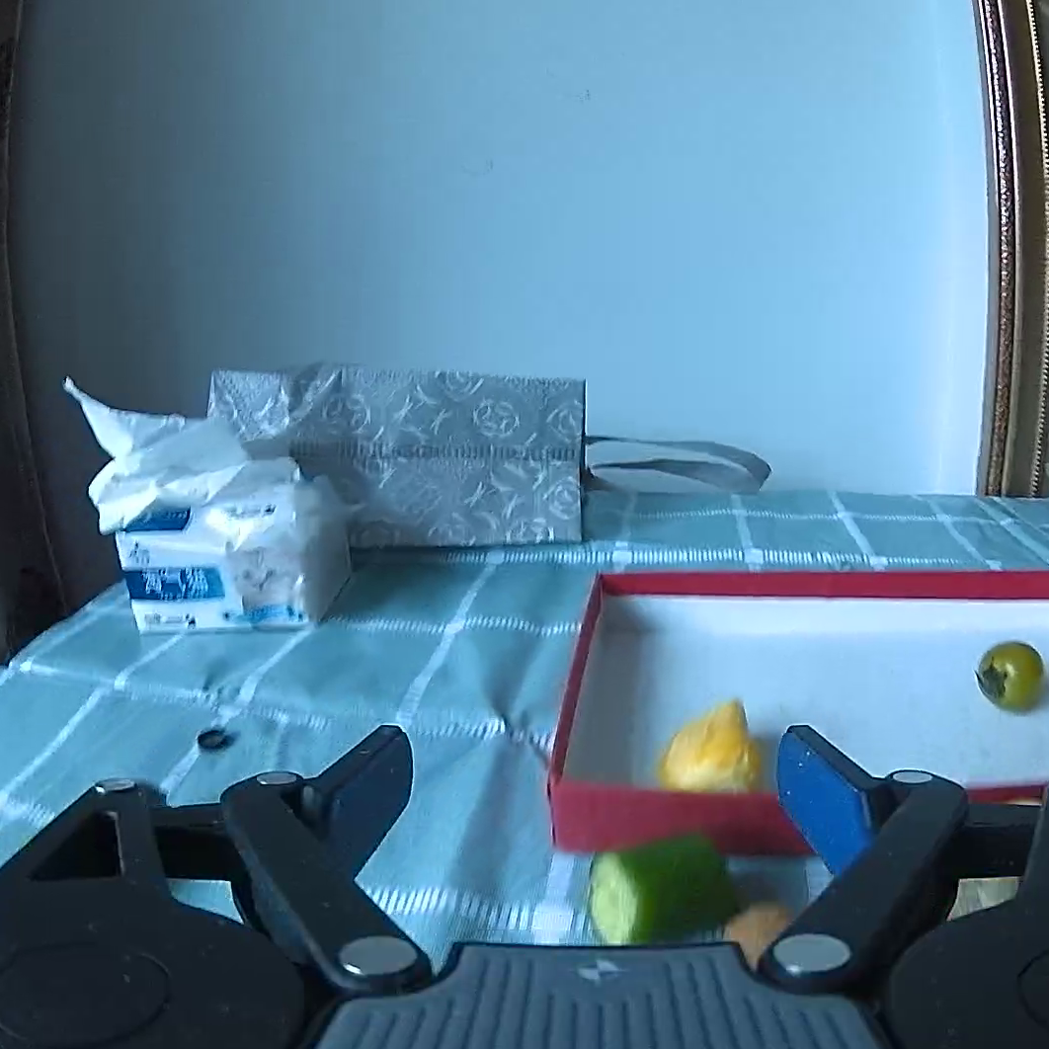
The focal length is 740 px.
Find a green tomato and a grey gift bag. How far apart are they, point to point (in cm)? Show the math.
Green tomato: at (1012, 668), depth ≈ 30.7 cm
Grey gift bag: at (432, 457), depth ≈ 52.6 cm
Difference across the image ≈ 34.0 cm
Depth difference = 52.6 − 30.7 = 21.9 cm
Distance = √(difference across the image² + depth difference²) = √(34.0² + 21.9²) = 40.4 cm
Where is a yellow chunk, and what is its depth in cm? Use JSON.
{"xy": [711, 752], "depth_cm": 26.4}
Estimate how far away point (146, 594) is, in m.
0.41
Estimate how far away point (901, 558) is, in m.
0.51
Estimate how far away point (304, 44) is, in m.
0.67
